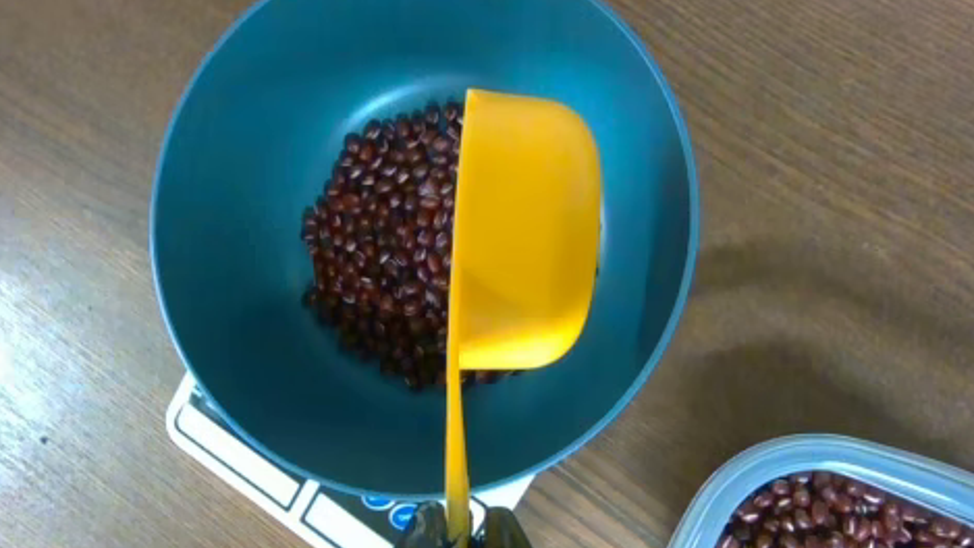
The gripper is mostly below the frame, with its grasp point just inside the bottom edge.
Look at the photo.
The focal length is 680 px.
Query: Could you work out how far sideways the hand has to go to line up with the scale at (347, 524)? Tell me briefly.
Result: About 0.055 metres left, I think.
Query: Could you work out how far sideways the hand has to go to line up with the bowl at (412, 21)? Tell me briefly.
Result: About 0.023 metres left, I think.
Query: tcp to the bowl at (412, 21) along the approach axis, how far
Tell me briefly.
Result: Estimated 0.183 metres.
Query: Estimate the vertical offset, in the gripper frame, from the end-effector axis to the bowl at (412, 21). Tell me briefly.
Result: About 0.059 metres up.
